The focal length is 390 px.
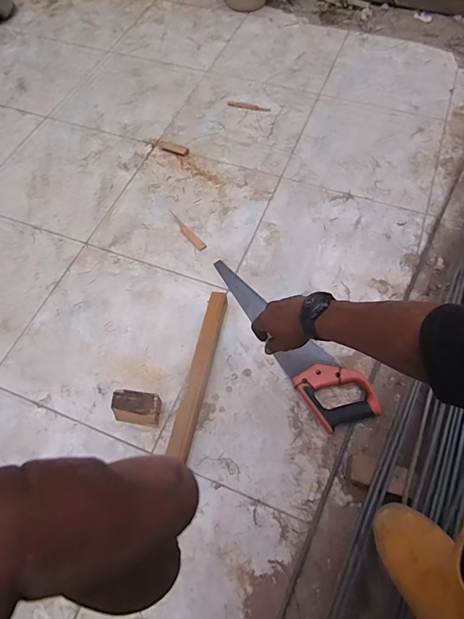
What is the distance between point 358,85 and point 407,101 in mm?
167

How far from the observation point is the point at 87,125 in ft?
3.882

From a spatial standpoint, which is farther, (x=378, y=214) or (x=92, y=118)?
(x=92, y=118)

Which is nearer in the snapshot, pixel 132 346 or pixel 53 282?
pixel 132 346

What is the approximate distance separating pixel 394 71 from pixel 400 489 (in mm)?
1268

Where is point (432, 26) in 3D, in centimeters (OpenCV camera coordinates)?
(71.0, -99.8, 136.9)

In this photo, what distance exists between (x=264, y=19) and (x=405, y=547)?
164.3 cm

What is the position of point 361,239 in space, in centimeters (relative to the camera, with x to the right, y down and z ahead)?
(32.2, -17.4, 96.1)

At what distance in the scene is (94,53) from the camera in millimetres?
1368

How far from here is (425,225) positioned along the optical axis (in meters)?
0.967

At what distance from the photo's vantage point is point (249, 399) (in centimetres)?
78.3

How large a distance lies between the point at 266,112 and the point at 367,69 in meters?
0.402

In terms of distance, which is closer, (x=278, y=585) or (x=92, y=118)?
(x=278, y=585)

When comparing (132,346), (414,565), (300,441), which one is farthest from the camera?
(132,346)

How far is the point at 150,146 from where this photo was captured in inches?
44.55

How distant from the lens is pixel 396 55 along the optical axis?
130.0 centimetres

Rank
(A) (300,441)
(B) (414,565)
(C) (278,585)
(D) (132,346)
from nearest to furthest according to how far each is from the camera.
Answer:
(B) (414,565) → (C) (278,585) → (A) (300,441) → (D) (132,346)

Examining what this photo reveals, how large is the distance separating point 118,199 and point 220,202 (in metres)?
0.274

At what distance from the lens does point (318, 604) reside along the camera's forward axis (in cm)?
62.0

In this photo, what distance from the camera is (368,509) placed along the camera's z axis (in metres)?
0.634

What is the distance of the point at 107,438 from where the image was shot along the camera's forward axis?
0.754 metres

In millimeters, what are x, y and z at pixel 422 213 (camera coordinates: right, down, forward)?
(484, -244, 987)

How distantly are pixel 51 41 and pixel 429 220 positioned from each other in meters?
1.421
